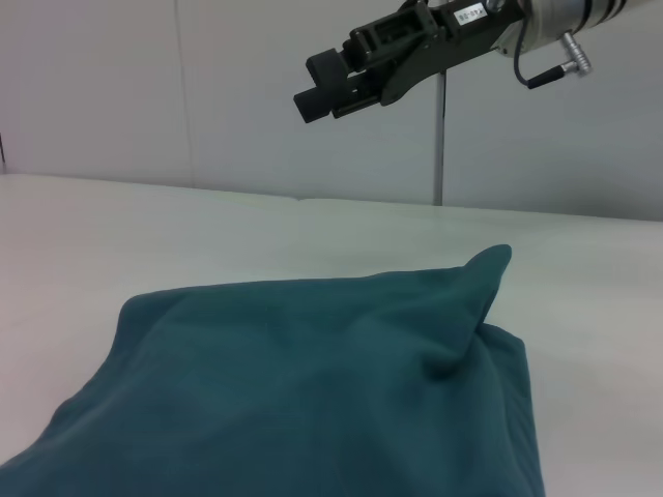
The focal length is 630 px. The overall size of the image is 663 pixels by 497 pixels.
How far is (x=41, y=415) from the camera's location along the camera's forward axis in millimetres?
352

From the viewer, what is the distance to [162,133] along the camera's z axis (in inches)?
37.81

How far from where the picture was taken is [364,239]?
67.7 cm

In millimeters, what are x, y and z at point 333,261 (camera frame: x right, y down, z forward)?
(8, 8, 605)

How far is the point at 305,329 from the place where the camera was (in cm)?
31.9

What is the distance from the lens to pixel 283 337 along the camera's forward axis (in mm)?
313

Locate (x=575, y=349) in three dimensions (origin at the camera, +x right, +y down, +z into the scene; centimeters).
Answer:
(16.0, 6.2, 40.7)

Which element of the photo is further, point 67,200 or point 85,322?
point 67,200

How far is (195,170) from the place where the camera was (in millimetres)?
958

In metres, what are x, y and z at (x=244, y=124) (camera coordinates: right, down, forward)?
(-0.114, -0.183, 0.901)

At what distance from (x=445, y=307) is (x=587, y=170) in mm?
491

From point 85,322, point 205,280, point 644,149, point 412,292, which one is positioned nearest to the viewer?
point 412,292

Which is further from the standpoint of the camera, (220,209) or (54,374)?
(220,209)

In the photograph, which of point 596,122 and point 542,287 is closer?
point 542,287

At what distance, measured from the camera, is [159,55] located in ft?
3.02

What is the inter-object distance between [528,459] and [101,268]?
0.44m

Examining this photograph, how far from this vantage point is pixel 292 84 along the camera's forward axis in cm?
85.3

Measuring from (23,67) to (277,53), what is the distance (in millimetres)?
453

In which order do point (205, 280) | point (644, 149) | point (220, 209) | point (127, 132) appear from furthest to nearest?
point (127, 132) > point (220, 209) > point (644, 149) > point (205, 280)

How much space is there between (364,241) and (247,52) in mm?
360

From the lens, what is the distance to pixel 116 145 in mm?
1000

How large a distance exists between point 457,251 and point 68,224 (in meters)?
0.46

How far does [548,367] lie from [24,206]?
0.73 meters
